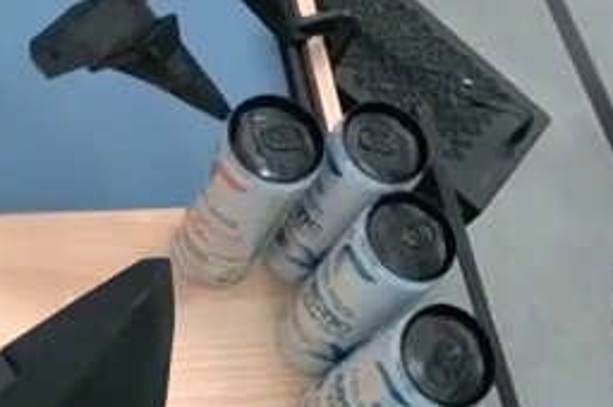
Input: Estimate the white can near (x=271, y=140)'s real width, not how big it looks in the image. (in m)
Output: Close to 0.047m.
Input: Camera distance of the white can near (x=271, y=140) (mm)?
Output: Maybe 421mm.
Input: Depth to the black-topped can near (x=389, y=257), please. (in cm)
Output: 40.9cm from the camera.
